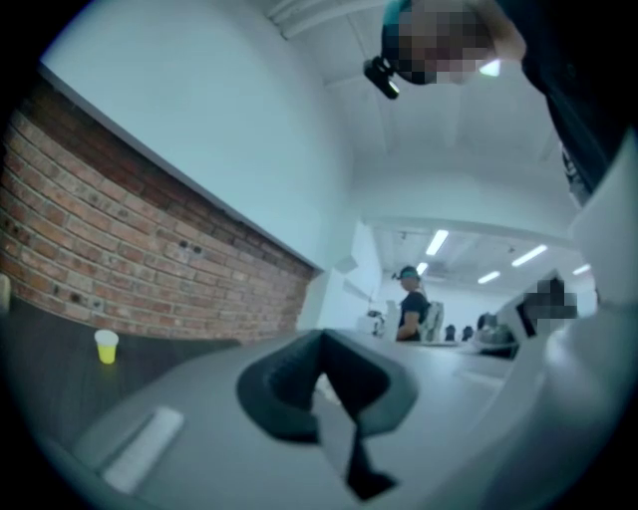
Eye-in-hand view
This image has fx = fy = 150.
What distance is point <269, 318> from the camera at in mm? Approx. 1029 millimetres.
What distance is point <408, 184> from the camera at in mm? Approx. 1509 millimetres.
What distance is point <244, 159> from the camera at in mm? Approx. 594 millimetres.
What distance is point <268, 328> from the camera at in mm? Approx. 1024 millimetres.
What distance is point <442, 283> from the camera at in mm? Approx. 5171 millimetres.
